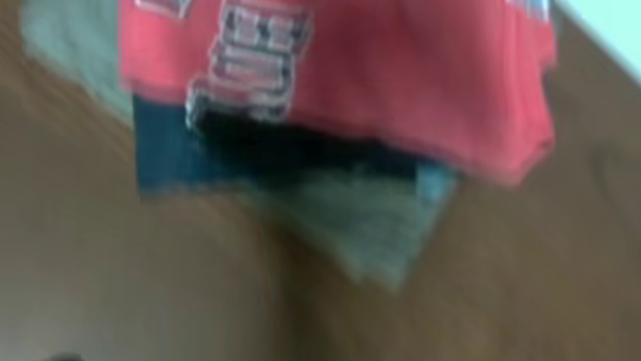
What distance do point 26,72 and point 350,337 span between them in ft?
0.86

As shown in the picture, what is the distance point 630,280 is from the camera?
1.577 ft

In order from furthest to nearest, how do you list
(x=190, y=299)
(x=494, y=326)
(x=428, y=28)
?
1. (x=494, y=326)
2. (x=190, y=299)
3. (x=428, y=28)

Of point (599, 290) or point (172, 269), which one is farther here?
point (599, 290)

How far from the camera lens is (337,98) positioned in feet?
1.05

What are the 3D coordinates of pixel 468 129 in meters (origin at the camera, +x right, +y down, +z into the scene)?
(0.085, -0.029, 0.333)

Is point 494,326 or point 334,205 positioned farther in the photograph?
point 494,326

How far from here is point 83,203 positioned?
0.37 metres

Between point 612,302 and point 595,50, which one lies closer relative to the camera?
point 612,302

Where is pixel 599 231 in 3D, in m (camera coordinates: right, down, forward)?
(0.234, 0.043, 0.482)

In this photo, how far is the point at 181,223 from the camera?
387 millimetres

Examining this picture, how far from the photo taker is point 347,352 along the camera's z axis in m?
0.40

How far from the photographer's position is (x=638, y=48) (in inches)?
19.63

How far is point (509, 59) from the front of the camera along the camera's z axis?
0.32 meters

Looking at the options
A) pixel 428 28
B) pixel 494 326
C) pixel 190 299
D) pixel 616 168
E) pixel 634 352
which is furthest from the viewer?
pixel 616 168

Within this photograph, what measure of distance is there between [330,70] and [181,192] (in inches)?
5.38

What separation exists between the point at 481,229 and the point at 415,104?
16.2 cm

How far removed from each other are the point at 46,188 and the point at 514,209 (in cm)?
32.8

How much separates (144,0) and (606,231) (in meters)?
0.40

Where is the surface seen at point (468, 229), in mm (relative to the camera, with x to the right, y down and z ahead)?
(113, 37, 446)

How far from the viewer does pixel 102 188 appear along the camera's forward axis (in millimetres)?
378

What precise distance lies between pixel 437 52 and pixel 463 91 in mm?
26

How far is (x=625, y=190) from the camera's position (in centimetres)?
49.9
